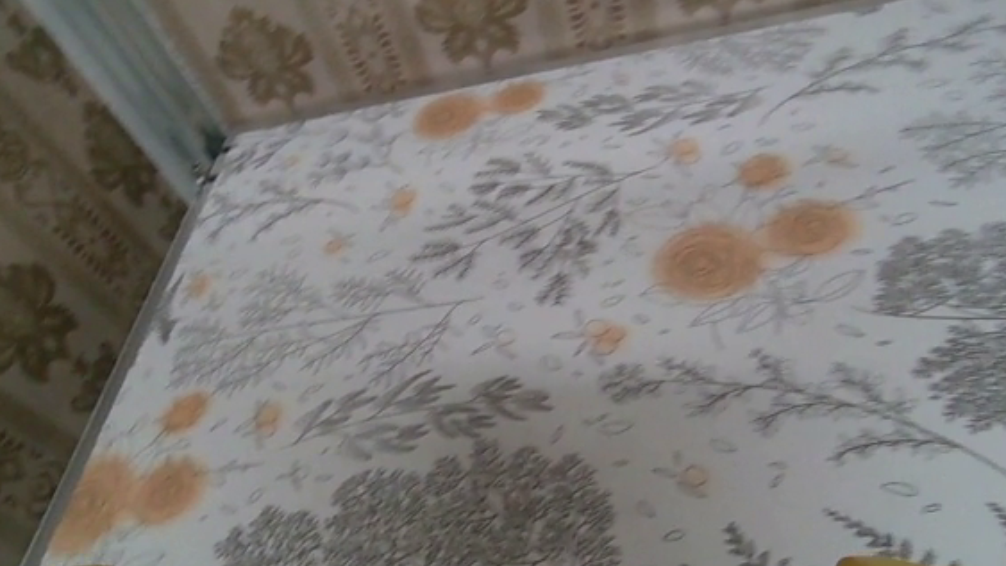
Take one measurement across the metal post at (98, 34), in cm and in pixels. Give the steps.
True size: about 5.7 cm
Edges: (69, 58), (141, 0)
Apparent size = sqrt((141 - 69)^2 + (58 - 0)^2) = 92 px
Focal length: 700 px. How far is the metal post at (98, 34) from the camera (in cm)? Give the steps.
Distance from the camera = focal length * true size / apparent size = 700 * 5.7 / 92 = 43.4 cm
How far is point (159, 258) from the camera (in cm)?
47.7
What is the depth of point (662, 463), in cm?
23.5
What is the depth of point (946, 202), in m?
0.262
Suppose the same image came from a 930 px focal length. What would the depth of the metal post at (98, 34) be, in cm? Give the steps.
Distance from the camera = focal length * true size / apparent size = 930 * 5.7 / 92 = 57.6 cm
